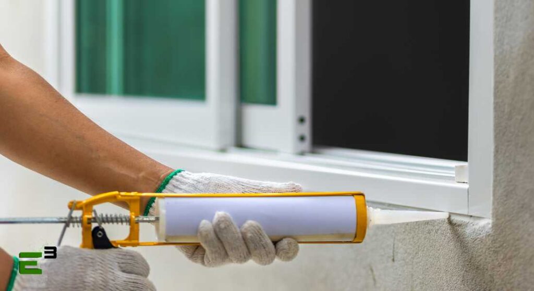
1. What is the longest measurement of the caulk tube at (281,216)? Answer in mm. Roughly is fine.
approx. 308mm
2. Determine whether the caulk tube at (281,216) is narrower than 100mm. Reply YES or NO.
YES
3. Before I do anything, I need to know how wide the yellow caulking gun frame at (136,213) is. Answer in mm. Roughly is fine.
approx. 53mm
